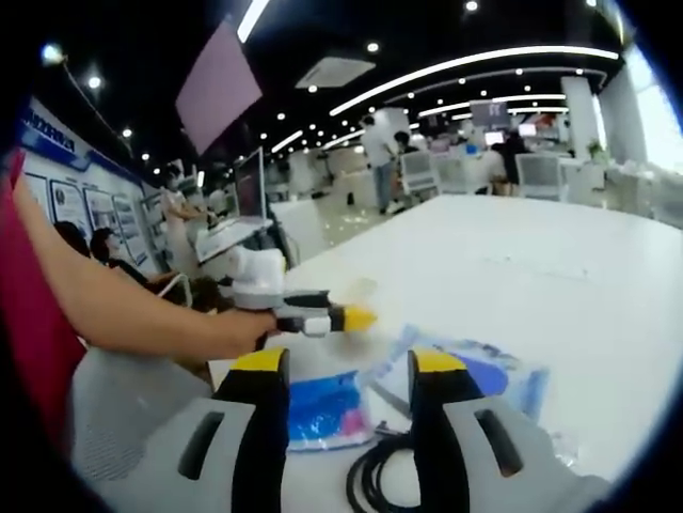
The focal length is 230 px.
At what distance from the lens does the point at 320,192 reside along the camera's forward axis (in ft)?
17.716

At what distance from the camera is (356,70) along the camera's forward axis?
258.8 centimetres

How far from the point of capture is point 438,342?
28.1 cm

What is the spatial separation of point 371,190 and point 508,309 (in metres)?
4.358

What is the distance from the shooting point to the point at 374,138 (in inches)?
136.50

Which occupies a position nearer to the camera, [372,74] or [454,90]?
[372,74]

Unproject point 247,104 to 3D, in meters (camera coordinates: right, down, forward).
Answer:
(-0.287, -0.430, 0.509)

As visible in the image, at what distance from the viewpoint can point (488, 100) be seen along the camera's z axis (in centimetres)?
210.8

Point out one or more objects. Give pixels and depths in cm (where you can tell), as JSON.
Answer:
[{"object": "clear bag", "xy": [475, 376]}, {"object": "cable", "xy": [368, 483]}, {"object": "blue packet", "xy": [326, 412], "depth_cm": 20.5}]

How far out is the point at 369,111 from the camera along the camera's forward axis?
4.674m

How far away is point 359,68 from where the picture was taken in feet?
8.435

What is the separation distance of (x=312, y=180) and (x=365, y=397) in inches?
214.38

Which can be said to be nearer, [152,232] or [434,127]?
[434,127]

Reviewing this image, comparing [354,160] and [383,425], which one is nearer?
[383,425]

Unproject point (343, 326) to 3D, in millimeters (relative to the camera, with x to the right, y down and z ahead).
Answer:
(-4, 92, 272)

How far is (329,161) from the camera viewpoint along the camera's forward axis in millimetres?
5150

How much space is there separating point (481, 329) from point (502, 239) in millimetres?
342

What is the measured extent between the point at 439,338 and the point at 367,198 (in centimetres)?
453.0
